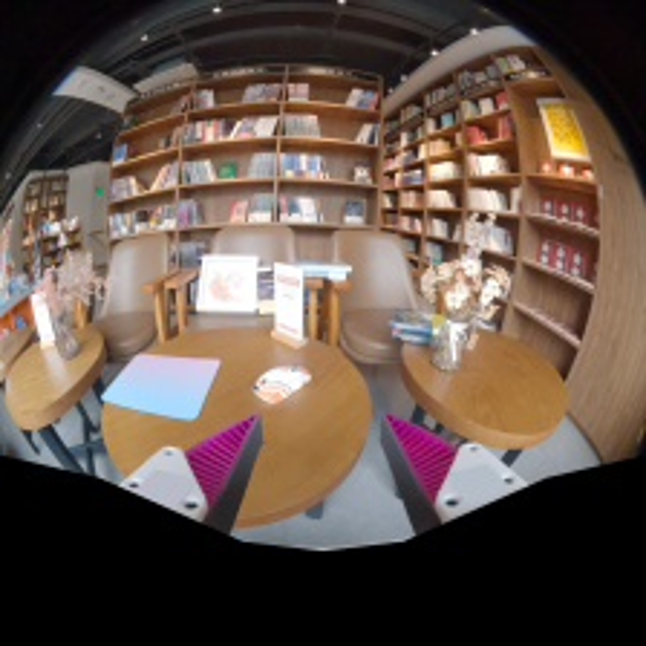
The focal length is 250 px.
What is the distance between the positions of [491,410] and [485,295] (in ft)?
0.831

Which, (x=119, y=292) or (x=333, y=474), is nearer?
(x=333, y=474)

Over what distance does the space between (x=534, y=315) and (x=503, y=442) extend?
5.416 ft

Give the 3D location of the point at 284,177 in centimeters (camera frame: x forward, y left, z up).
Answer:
(176.1, 31.0, 115.0)

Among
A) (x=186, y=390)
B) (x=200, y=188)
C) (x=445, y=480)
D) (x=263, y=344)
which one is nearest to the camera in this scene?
(x=445, y=480)

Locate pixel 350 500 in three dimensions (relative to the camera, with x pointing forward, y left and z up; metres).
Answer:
(0.733, -0.098, -0.639)

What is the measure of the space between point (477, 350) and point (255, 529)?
0.932 meters

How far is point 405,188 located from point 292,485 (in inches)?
162.39

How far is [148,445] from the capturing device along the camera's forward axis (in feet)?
1.014

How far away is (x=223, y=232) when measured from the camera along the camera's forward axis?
1.177 meters

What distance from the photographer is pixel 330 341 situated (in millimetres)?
1068

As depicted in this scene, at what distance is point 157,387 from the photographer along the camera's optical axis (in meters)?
0.444

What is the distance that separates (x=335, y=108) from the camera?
1546 millimetres

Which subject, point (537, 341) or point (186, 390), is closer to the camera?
point (186, 390)

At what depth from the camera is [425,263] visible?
10.194ft

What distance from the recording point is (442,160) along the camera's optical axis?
2.385m

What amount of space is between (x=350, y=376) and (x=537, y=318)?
1.776 meters

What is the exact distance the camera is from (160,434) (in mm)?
339

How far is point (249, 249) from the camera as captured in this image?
1204mm

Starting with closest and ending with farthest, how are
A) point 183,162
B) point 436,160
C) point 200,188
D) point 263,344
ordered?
point 263,344, point 183,162, point 200,188, point 436,160

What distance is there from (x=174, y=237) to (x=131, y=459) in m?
2.187

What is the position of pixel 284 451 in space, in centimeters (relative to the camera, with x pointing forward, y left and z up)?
(35.8, 6.1, -20.4)
